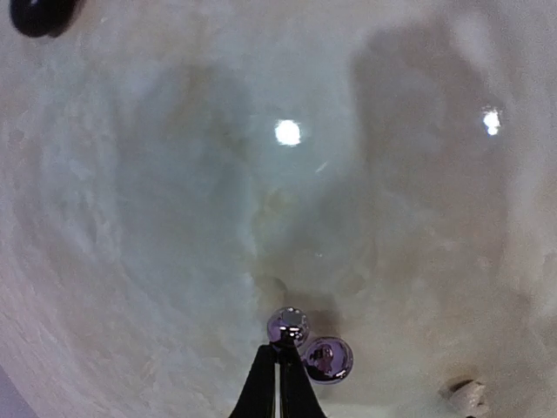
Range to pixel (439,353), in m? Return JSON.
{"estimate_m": 0.098}
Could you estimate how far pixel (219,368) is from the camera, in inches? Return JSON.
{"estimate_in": 5.0}
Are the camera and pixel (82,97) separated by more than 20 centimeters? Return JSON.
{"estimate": false}
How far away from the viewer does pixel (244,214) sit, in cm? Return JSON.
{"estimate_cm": 10.0}
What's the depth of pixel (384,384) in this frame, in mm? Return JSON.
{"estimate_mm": 108}
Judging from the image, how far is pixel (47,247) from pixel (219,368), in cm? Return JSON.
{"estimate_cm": 12.0}
